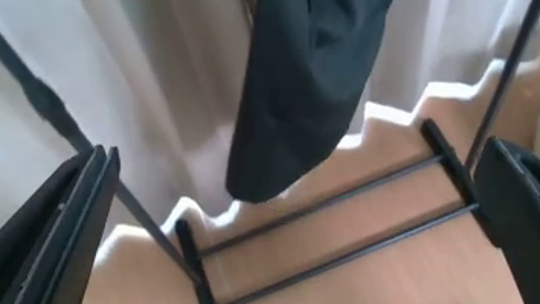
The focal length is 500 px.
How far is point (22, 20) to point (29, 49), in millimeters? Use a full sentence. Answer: Taking depth into account, point (22, 20) and point (29, 49) are 57 millimeters apart.
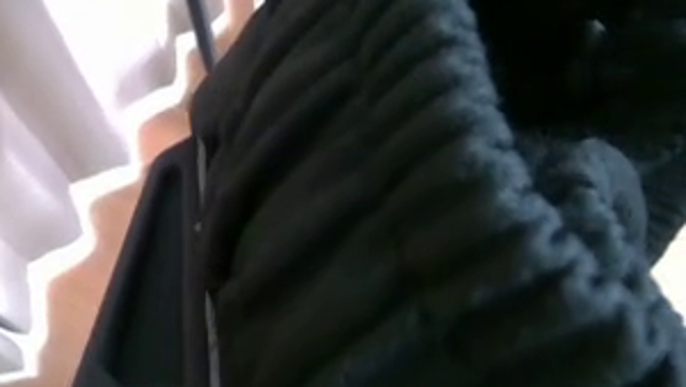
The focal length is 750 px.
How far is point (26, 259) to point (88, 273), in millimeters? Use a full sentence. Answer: Taking depth into account, point (26, 259) and point (88, 273) are 196 millimeters apart.
